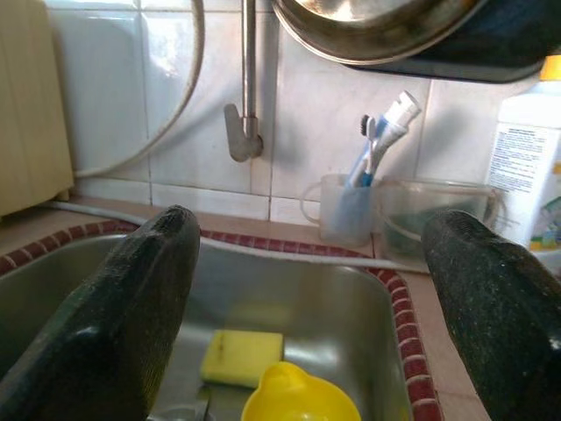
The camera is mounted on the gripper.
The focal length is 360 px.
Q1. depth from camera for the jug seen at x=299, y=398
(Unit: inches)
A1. 13.4 inches.

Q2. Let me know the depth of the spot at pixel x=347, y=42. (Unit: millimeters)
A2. 377 millimeters.

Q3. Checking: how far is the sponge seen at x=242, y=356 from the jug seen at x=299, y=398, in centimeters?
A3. 10.2 centimeters.

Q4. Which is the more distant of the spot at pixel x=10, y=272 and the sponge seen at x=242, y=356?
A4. The sponge seen at x=242, y=356.

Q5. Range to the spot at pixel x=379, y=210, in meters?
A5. 0.390 meters.

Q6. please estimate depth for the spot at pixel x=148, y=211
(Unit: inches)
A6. 20.1 inches.

